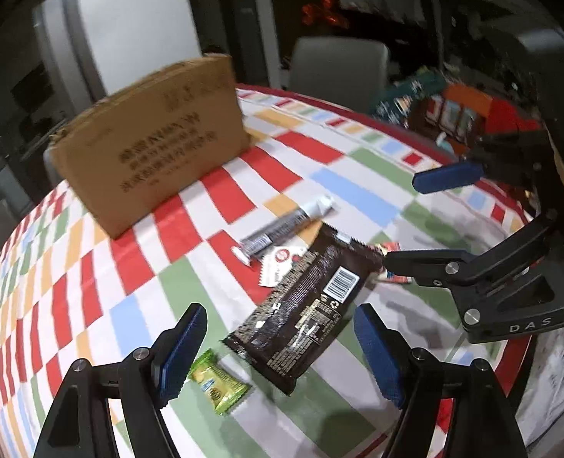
Depth of the spot at pixel (x=138, y=82) from the viewer?
Close to 26.5 centimetres.
How far does the camera sit from the spot at pixel (x=163, y=390)?
Maybe 5.9 centimetres.
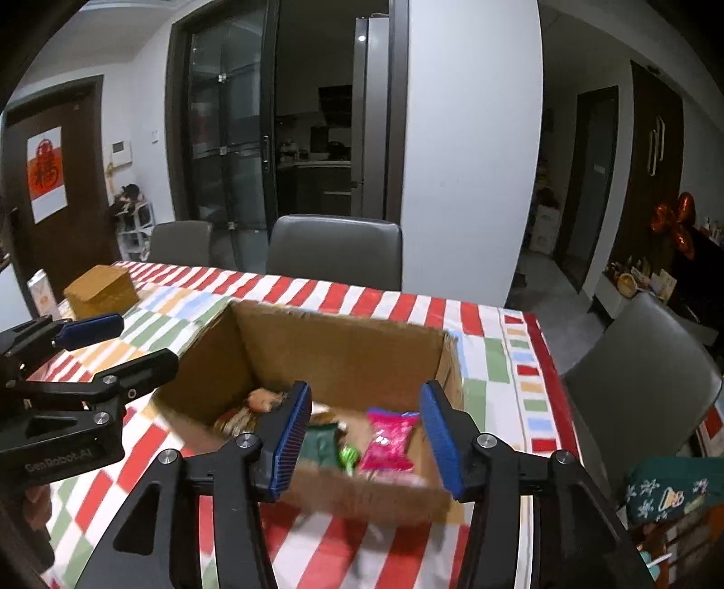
Depth of the spot at pixel (x=454, y=505) from the viewer?
Close to 23.5 centimetres.
How far does the camera sit from the spot at pixel (x=573, y=364)?
Maybe 138.8 centimetres.
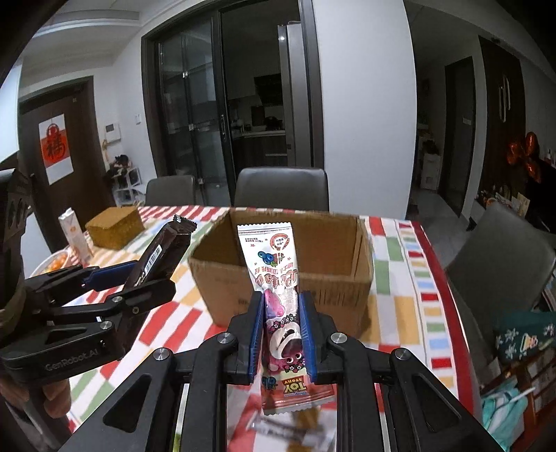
Depth of the spot at pixel (x=347, y=96) from the viewer?
Close to 102.3 centimetres.
How far does the camera sit from the spot at pixel (x=239, y=79)?
Maybe 284.3 centimetres.
